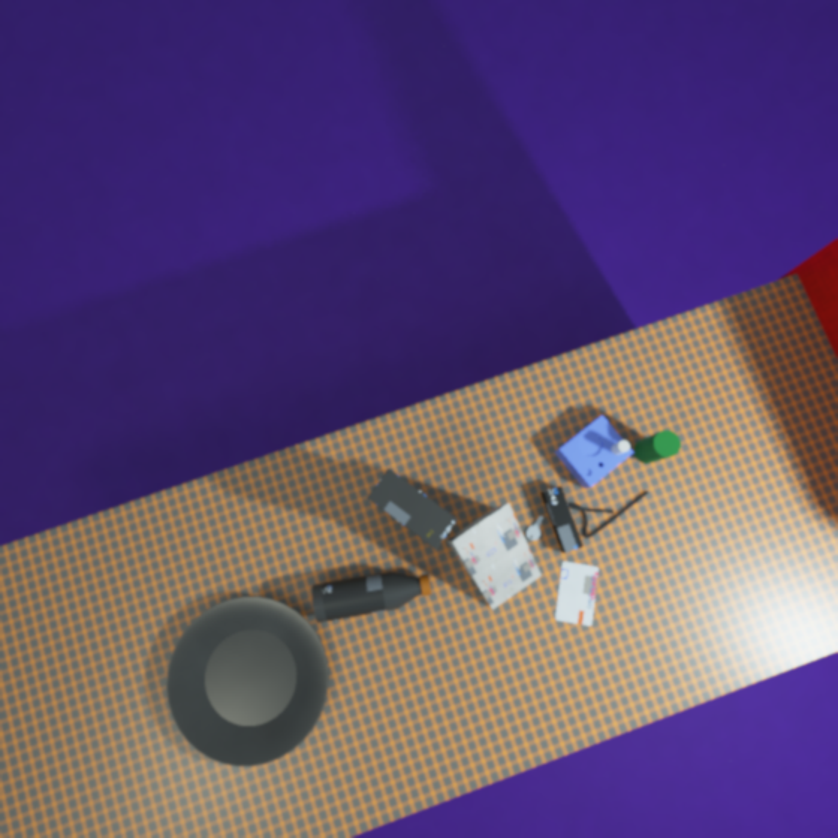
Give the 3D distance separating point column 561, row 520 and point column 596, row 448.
approximately 4.7 inches
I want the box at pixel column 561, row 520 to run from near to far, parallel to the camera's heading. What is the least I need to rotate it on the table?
approximately 20 degrees
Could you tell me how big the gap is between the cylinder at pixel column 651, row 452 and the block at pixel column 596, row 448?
approximately 0.5 inches
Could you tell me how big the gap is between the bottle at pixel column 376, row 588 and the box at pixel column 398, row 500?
approximately 1.5 inches
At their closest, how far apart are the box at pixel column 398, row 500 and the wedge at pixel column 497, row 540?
approximately 0.5 inches
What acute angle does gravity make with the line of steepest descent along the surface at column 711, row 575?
approximately 90 degrees
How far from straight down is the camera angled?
approximately 10 degrees
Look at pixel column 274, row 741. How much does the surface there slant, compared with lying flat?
approximately 22 degrees
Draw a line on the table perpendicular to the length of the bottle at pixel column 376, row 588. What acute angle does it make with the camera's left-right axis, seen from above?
approximately 79 degrees
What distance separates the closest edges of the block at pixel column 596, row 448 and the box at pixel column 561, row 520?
approximately 1.2 inches
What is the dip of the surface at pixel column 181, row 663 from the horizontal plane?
approximately 22 degrees
